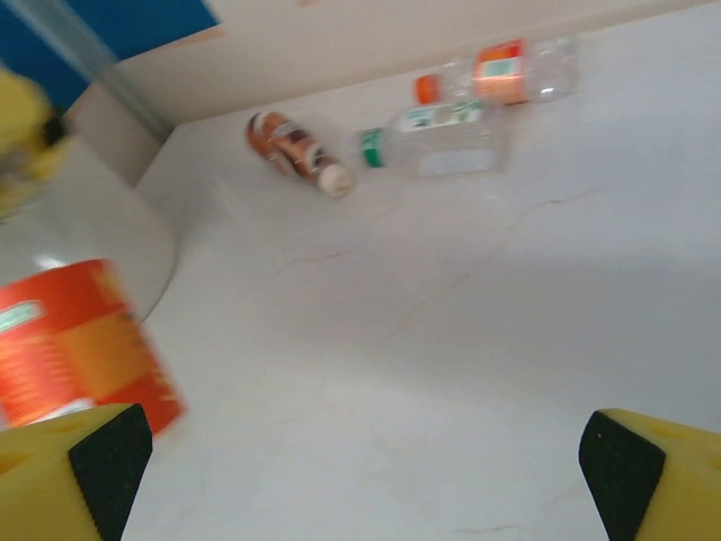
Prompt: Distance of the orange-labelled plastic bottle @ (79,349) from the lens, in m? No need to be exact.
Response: The camera is 0.16 meters from the orange-labelled plastic bottle @ (79,349).

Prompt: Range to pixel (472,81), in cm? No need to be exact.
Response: The depth is 42 centimeters.

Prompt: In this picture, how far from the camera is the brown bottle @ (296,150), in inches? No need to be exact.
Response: 19 inches or so.

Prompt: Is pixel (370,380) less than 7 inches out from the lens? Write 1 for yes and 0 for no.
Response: 0

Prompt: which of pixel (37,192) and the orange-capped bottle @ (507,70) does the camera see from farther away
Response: Looks like the orange-capped bottle @ (507,70).

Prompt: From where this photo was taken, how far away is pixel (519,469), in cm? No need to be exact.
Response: About 27 centimeters from the camera.

